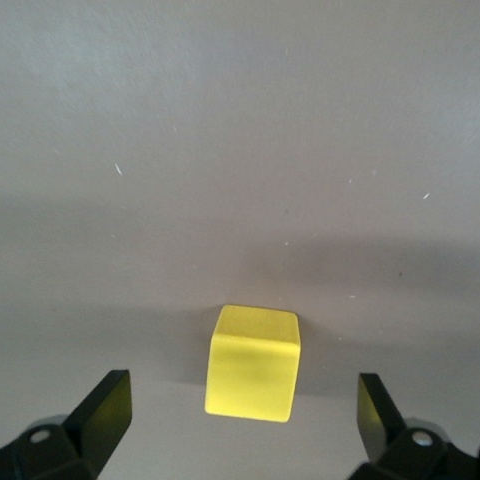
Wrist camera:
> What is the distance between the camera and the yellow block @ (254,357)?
22 cm
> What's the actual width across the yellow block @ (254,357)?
5 cm
